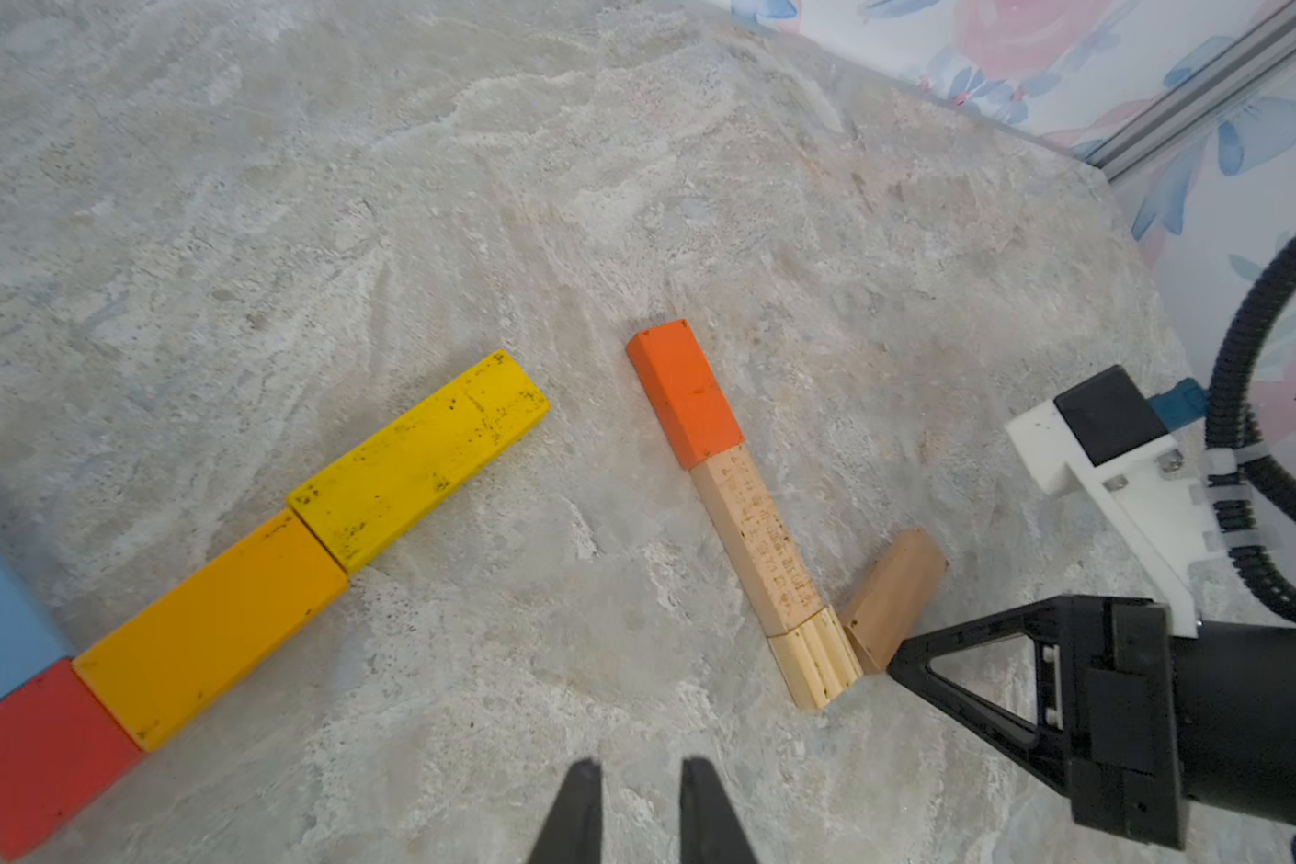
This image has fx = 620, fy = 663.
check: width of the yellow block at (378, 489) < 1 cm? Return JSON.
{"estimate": false}
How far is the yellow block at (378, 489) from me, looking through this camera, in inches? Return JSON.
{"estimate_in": 8}
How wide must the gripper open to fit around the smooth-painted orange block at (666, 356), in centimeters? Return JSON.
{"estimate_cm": 3}
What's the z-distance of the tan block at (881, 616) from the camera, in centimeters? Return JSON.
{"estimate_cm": 28}
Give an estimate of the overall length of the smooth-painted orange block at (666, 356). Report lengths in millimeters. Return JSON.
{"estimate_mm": 59}
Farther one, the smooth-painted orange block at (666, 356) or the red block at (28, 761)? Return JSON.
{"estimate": "smooth-painted orange block"}
